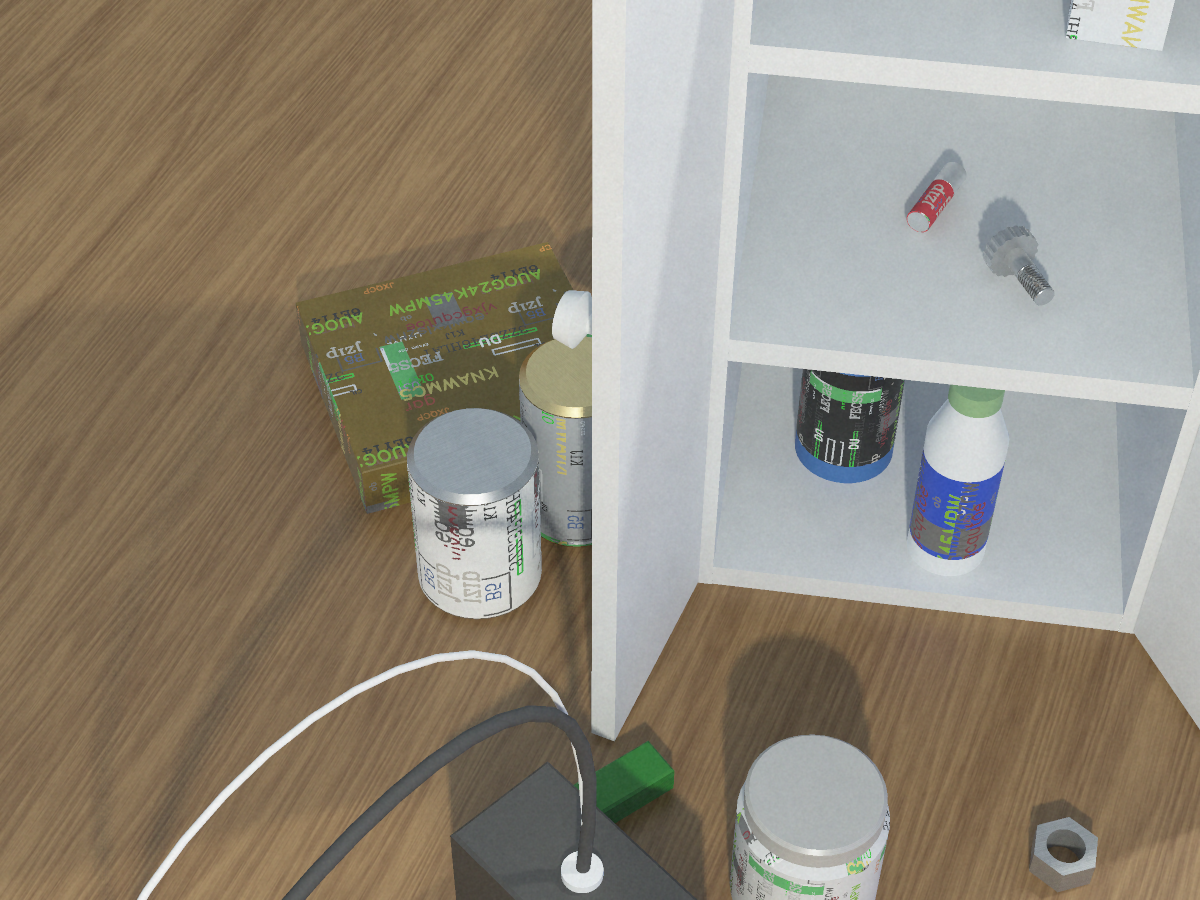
distance from the jar at 810,823 to the can at 476,512 (mm): 261
real distance the nut at 1067,839 to the bottle at 958,481 (mm): 204
lens-to-spot at 590,664 distance (mm): 1174
which nearer the spot at 474,56 or the bottle at 958,481: bottle at 958,481
the can at 476,512 z distance from camera (mm): 1121
farther target (the spot at 231,624, the jar at 810,823): spot at 231,624
